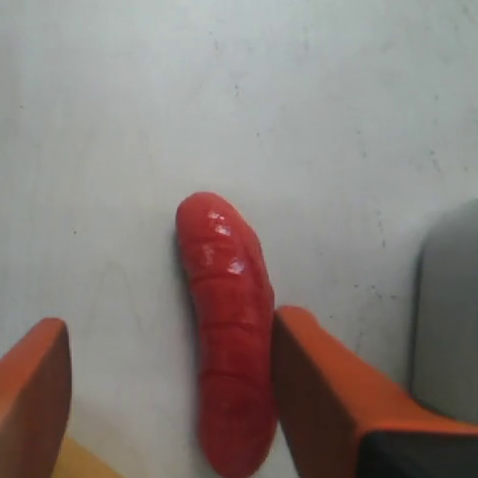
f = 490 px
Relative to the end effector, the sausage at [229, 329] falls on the right.
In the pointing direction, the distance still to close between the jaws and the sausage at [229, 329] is 4.0 cm.
